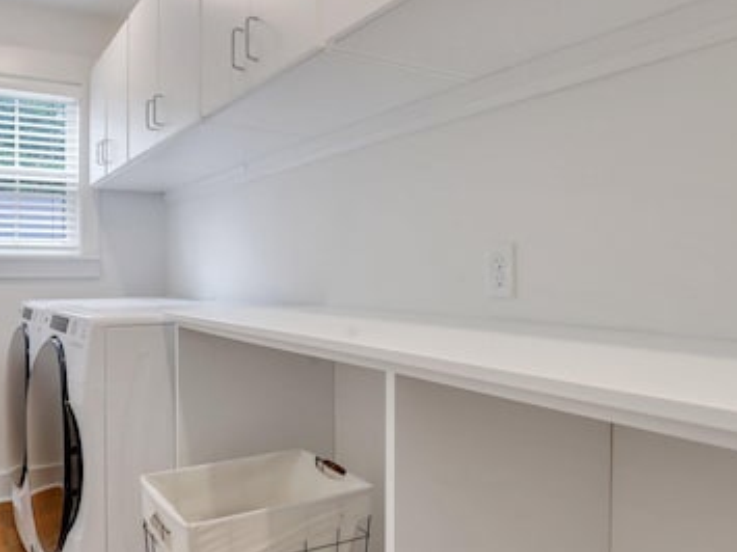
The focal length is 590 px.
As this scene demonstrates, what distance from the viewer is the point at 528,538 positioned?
1018mm

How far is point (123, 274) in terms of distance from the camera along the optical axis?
2975 millimetres

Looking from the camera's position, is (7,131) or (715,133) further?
(7,131)

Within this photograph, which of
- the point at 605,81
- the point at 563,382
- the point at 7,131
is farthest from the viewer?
the point at 7,131

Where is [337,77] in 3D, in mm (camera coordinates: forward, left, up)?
(1318, 77, 438)

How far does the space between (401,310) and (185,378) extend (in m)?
0.61

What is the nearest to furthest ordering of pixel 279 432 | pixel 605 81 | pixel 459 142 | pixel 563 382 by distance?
1. pixel 563 382
2. pixel 605 81
3. pixel 459 142
4. pixel 279 432

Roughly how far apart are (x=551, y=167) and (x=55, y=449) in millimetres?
1541

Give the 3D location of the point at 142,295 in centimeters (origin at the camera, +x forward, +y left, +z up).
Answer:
(303, 122, -11)

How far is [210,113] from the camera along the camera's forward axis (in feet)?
5.18

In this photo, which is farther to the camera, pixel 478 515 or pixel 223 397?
pixel 223 397

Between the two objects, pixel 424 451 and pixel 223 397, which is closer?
pixel 424 451

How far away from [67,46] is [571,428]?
115 inches

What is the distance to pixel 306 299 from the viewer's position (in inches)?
76.3

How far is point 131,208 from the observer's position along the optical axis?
9.81 feet

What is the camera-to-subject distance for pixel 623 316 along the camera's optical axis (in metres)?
1.15

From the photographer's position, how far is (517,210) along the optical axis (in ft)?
4.34

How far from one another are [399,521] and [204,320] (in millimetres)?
724

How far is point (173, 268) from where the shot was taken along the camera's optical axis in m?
3.02

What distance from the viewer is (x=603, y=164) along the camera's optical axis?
3.87ft

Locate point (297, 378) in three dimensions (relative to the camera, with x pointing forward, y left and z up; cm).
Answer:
(176, 22, -31)

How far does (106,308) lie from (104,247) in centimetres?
114

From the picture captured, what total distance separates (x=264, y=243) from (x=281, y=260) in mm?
138
